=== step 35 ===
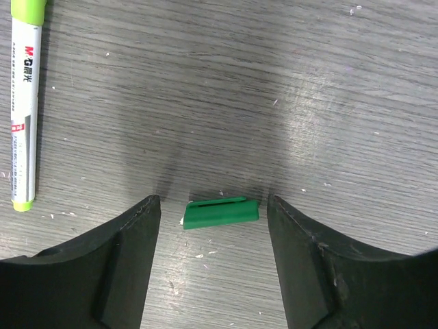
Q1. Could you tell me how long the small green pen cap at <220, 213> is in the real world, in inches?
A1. about 1.6 inches

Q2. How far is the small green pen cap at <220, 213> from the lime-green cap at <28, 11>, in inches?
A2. about 4.8 inches

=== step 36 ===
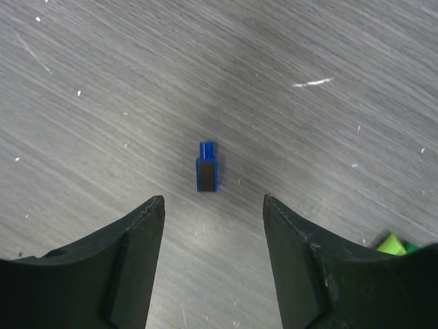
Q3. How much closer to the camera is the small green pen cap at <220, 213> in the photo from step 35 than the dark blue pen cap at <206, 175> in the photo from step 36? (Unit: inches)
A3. 1.4 inches

